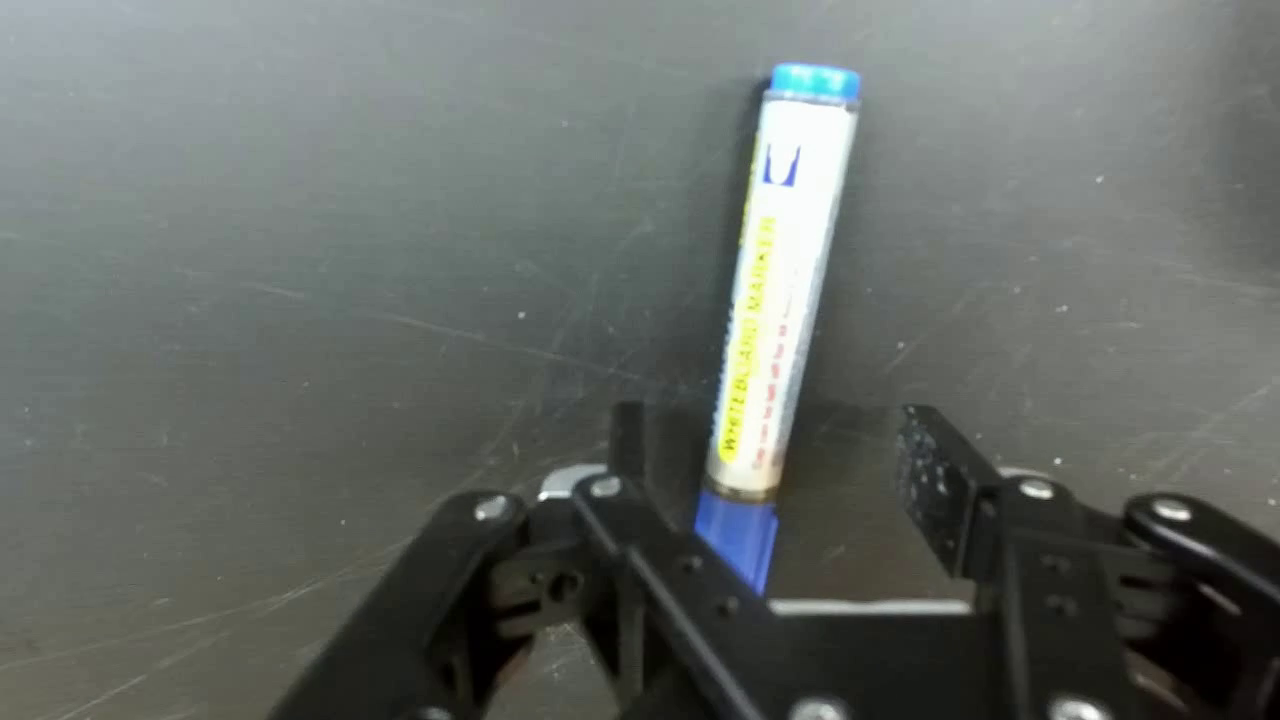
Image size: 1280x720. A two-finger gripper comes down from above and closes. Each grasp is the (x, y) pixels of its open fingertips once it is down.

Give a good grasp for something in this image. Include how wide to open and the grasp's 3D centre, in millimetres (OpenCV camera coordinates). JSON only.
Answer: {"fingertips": [[670, 324], [844, 339]], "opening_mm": 40, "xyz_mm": [26, -7, 167]}

